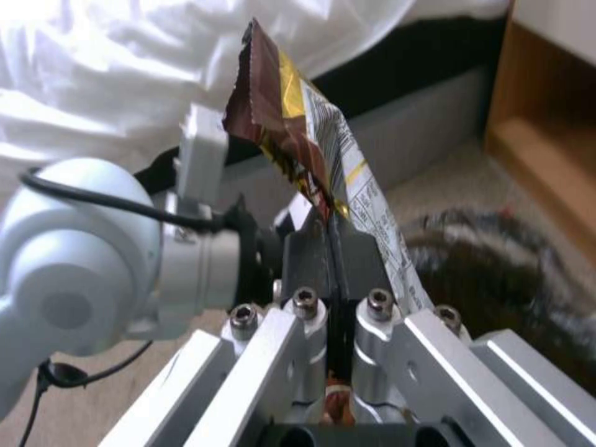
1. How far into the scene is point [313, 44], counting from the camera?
0.531 meters
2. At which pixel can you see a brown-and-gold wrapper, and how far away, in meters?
[298, 143], 0.144 meters
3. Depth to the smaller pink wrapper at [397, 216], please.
no smaller pink wrapper in this image
